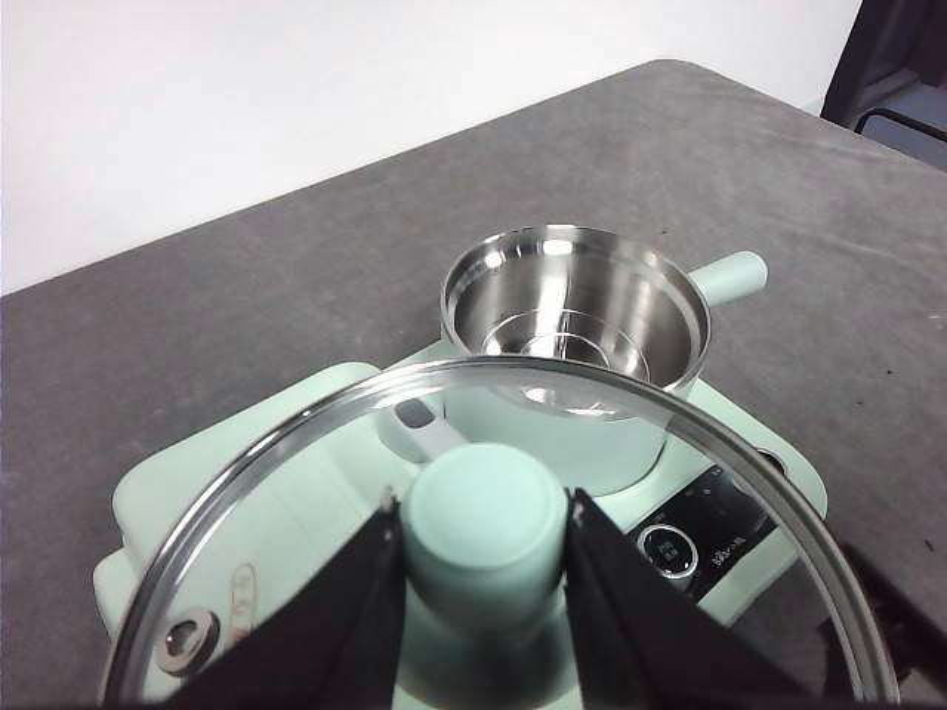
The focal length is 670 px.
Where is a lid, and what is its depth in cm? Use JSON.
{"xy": [462, 462], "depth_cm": 12.1}
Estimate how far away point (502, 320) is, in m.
0.443
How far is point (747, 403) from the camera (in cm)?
53.3
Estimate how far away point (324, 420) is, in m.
0.182
